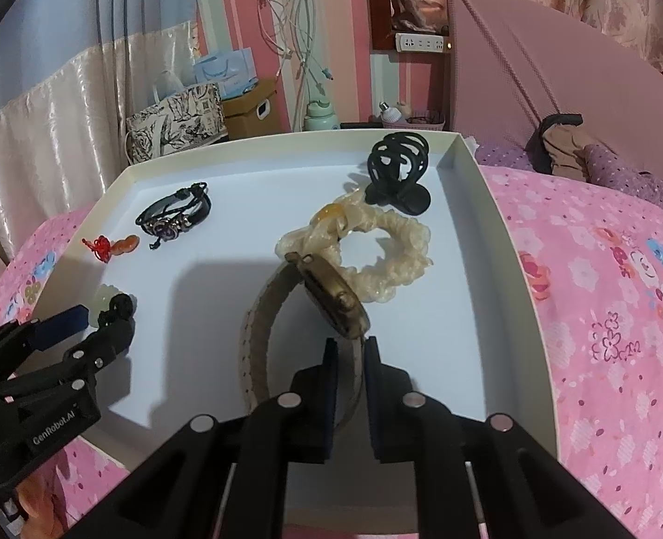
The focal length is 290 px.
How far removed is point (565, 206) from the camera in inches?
6.75

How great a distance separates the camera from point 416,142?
0.16 meters

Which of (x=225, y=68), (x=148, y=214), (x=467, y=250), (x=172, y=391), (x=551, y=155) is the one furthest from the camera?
(x=225, y=68)

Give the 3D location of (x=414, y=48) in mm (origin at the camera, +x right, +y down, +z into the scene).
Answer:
(235, -655, 632)

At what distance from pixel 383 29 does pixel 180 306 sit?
91.4 centimetres

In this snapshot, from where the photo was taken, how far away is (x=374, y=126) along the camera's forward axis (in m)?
0.87

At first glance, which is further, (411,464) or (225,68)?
(225,68)

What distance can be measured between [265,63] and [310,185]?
823 mm

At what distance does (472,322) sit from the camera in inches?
5.27

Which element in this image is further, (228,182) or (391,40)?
(391,40)

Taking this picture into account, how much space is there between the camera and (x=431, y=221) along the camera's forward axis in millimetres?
181

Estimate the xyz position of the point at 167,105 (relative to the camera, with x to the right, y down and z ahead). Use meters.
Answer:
(-0.367, -0.359, 0.479)

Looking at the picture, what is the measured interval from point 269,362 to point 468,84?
0.85 metres

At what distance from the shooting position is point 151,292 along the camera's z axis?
0.17 m

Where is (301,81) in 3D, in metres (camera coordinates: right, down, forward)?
(-0.108, -0.614, 0.791)

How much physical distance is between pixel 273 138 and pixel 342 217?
0.11 m

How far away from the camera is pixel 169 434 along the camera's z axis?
11.3 cm

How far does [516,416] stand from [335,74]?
961 millimetres

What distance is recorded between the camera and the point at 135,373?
135 mm

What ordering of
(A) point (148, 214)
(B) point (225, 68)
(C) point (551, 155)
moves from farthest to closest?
(B) point (225, 68) > (C) point (551, 155) > (A) point (148, 214)

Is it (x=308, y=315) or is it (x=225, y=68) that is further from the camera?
(x=225, y=68)

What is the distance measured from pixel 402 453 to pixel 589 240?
20.3 cm

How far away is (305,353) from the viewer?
13.6 centimetres
